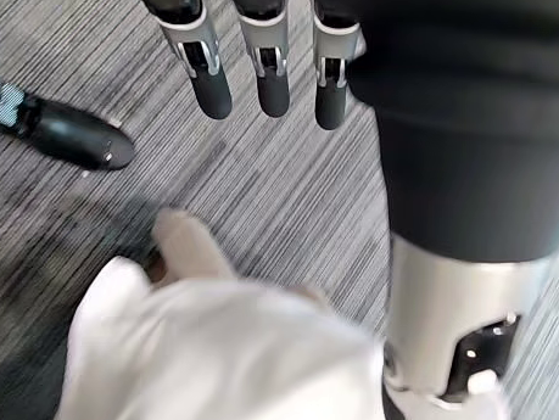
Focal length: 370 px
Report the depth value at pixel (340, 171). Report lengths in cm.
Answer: About 68.5 cm
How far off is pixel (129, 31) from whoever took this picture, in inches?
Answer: About 22.6 in
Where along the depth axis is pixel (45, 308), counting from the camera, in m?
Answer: About 0.552 m
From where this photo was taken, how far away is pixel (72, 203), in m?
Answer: About 0.556 m
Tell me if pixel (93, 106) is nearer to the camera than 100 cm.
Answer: Yes
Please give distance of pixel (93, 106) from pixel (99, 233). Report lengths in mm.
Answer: About 183 mm
